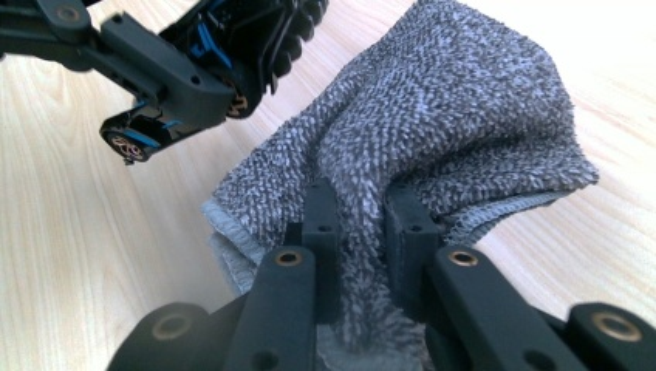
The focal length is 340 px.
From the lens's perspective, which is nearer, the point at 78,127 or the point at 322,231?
the point at 322,231

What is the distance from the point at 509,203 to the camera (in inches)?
3.54

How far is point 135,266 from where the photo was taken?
0.221 metres

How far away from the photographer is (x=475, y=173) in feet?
0.301

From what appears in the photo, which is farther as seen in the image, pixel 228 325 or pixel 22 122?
pixel 22 122

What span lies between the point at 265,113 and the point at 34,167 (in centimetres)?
20.5

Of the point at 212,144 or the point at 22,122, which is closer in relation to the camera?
the point at 212,144

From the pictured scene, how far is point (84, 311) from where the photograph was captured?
0.210 meters

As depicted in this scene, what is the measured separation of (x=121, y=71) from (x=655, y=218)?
26.7cm

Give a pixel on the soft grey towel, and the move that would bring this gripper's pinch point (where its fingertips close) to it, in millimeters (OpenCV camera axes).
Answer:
(433, 130), offset (17, -20, -30)

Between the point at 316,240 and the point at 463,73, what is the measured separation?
0.191ft

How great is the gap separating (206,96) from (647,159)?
0.844 ft

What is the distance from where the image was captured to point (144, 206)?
0.246 m

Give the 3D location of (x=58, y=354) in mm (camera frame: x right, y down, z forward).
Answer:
(-159, 100, 198)

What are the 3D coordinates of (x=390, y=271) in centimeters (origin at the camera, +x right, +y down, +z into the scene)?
(1.5, 2.1, 8.2)

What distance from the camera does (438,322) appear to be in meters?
0.066

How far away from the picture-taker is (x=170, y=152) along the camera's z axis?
0.891 ft

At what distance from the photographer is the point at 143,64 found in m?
0.100
